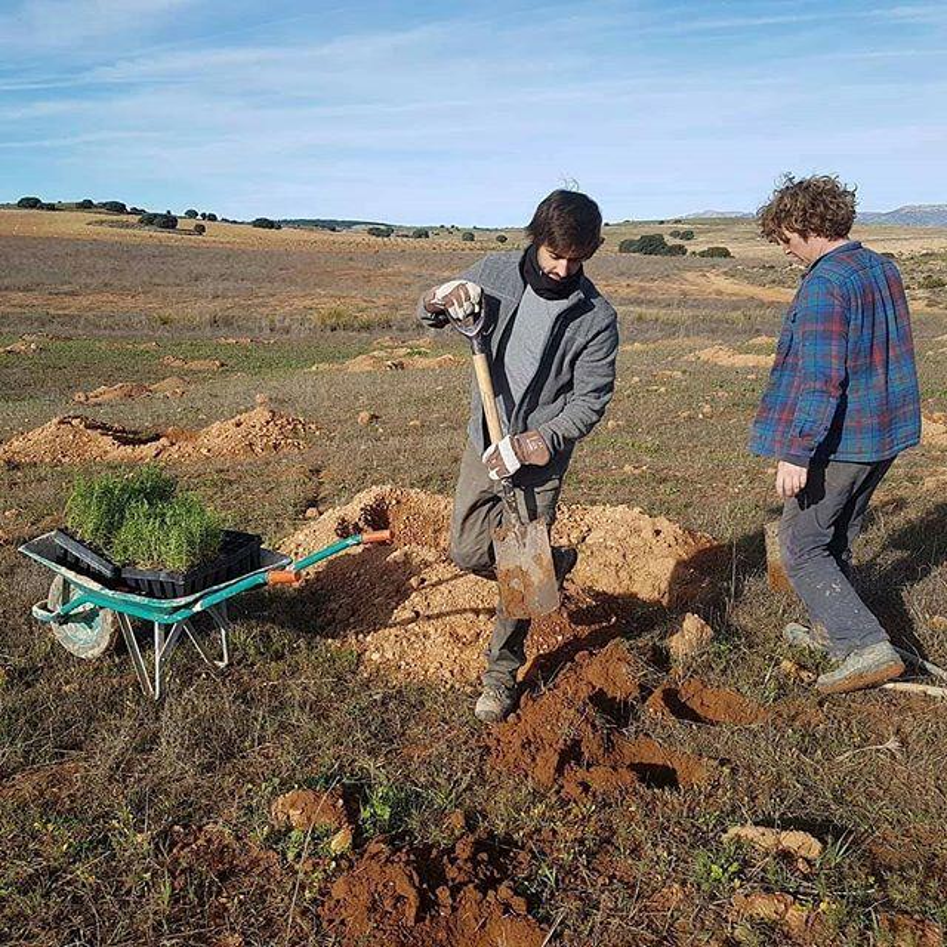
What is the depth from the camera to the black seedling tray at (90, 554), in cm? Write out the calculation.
Edges: (53, 535), (119, 578)
Physical size across the view ≈ 37.9 cm
Size in the image = sqrt((119 - 53)^2 + (578 - 535)^2) = 79 px
Focal length ≈ 840 px
Depth = focal length * physical size / size in the image = 840 * 37.9 / 79 = 403.0 cm
